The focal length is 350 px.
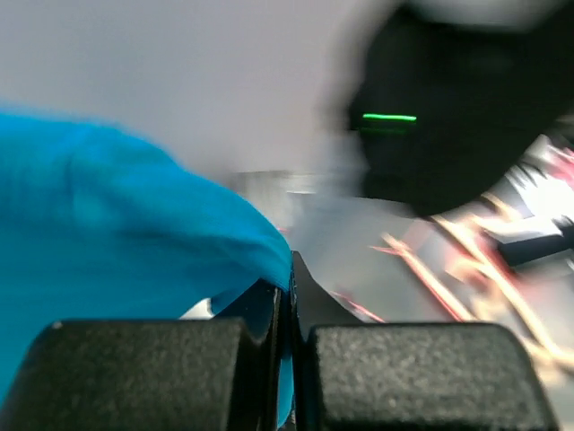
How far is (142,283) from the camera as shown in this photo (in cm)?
15.0

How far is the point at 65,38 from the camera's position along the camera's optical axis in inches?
15.88

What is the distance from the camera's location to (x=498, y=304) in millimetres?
486

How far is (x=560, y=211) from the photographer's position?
60.1 centimetres

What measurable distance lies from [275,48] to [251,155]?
0.621 feet

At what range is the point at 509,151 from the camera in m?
0.14

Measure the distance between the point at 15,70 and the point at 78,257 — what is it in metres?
0.42

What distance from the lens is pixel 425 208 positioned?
0.16m

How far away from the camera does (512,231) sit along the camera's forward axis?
560mm

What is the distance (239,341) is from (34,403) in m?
0.02

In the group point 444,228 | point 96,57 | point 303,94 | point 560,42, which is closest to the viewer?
point 560,42

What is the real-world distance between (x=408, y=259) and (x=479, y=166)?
0.40 meters

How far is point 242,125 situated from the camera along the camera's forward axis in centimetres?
54.2

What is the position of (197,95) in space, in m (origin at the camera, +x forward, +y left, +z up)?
(0.489, 0.129, 0.172)

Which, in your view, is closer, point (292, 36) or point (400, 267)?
point (292, 36)

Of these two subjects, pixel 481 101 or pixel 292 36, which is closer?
pixel 481 101

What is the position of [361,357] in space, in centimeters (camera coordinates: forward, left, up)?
(3.3, -0.7, -1.3)
